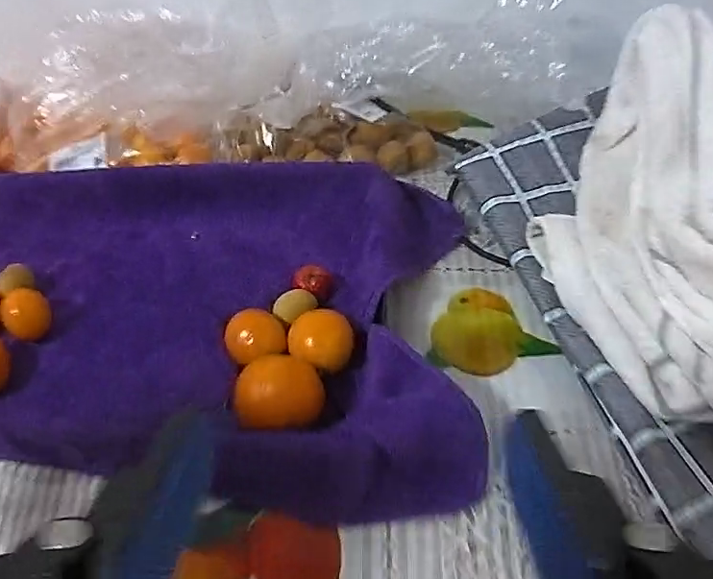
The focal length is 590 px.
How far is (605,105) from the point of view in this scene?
1.211 feet

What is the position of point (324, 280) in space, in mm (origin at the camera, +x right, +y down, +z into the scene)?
(-18, -5, 335)

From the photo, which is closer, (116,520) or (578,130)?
(116,520)

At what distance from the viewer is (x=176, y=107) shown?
426 mm

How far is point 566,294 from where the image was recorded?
29.7 centimetres

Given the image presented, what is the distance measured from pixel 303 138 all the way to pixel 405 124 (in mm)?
78

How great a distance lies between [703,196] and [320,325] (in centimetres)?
20.1

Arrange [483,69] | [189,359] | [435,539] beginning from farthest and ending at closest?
[483,69], [189,359], [435,539]

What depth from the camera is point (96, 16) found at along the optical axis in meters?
0.407

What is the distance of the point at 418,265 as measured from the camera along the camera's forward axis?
363 mm

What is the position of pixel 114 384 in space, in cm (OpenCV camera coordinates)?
(-13.5, 5.4, 30.8)

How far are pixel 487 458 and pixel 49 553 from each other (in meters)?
0.224

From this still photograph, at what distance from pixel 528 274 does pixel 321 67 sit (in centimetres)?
18.7

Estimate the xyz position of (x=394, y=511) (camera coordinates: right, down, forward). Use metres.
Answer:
(0.017, 0.101, 0.256)

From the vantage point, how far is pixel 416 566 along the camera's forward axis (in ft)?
0.795

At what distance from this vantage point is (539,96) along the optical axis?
390 mm

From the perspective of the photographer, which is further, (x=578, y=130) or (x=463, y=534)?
(x=578, y=130)

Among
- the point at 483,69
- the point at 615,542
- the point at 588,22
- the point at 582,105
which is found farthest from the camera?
the point at 588,22

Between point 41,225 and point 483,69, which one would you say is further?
point 41,225

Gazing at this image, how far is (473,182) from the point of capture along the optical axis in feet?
1.212

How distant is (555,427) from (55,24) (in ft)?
1.639

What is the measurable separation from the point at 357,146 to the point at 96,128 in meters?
0.209

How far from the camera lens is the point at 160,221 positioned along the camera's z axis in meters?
0.399
